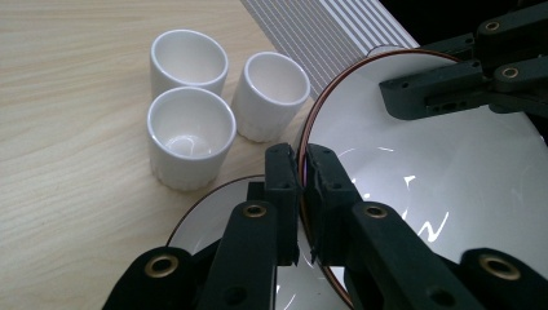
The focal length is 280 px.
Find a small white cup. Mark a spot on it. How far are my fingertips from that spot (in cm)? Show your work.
Where the fingertips would meet: at (297, 174), depth ≈ 11.4 cm
Small white cup: at (190, 122), depth ≈ 24.0 cm
Ahead = object depth − fingertip depth = 24.0 − 11.4 = 12.6 cm
Right of the fingertips ≈ -8.0 cm
Down from the fingertips ≈ -3.6 cm
Distance = √(ahead² + right² + down²) = √(12.6² + (-8.0)² + (-3.6)²) = 15.4 cm
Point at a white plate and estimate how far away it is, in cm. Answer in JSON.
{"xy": [454, 167], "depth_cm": 16.5}
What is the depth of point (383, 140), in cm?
16.3
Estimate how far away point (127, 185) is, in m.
0.23
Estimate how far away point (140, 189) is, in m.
0.23
